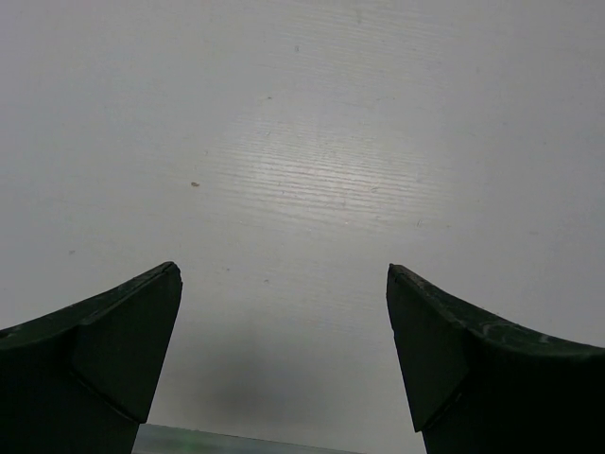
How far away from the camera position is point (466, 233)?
327 millimetres

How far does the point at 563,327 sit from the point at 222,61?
1.259 feet

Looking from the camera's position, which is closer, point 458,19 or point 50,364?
point 50,364

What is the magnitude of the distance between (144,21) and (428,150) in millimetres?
281

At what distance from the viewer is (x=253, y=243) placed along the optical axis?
0.32 metres

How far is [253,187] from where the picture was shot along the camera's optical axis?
325 mm

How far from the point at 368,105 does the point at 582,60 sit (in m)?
0.20

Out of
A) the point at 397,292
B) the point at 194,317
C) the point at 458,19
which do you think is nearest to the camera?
the point at 397,292

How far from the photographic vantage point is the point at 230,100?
32.9 centimetres

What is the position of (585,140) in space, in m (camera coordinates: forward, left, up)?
(0.334, -0.265, 0.082)

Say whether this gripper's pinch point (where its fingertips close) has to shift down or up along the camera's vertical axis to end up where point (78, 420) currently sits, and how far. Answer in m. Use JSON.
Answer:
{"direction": "down", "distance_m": 0.025}

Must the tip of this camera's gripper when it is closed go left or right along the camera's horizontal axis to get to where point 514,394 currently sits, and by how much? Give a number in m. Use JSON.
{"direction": "right", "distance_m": 0.043}

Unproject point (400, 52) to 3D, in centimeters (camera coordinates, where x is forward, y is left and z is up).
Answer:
(33.5, -9.5, 16.2)

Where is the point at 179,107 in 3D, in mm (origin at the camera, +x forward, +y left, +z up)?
(328, 103, 109)

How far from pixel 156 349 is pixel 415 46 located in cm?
33.5

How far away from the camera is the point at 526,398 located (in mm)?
60

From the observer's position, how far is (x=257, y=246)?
0.32 metres

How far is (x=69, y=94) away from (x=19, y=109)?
4.6cm

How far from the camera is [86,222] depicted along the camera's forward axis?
12.60 inches

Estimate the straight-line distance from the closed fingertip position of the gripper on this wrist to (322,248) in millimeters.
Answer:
176

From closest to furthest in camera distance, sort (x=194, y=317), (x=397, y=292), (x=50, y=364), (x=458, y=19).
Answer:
(x=50, y=364) < (x=397, y=292) < (x=194, y=317) < (x=458, y=19)

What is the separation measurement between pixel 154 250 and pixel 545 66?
391 mm

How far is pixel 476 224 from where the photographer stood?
12.89 inches

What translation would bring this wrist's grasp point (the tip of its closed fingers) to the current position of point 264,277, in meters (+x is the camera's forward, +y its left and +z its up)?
(0.171, 0.022, -0.024)

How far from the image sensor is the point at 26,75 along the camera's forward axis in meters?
0.33

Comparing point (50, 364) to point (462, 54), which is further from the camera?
point (462, 54)
